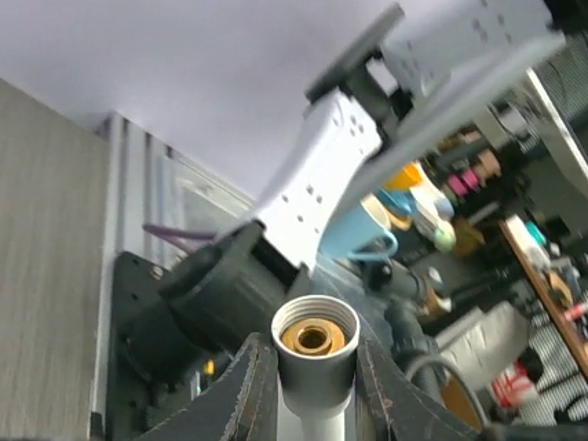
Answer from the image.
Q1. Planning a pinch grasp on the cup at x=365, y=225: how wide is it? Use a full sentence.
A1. Measured across, the cup at x=365, y=225 comes to 100 millimeters.

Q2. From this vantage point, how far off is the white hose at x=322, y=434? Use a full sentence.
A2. Along the camera's viewing axis, the white hose at x=322, y=434 is 146 millimeters out.

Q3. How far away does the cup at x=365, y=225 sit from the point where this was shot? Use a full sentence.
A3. From the viewpoint of this photo, the cup at x=365, y=225 is 786 millimeters away.

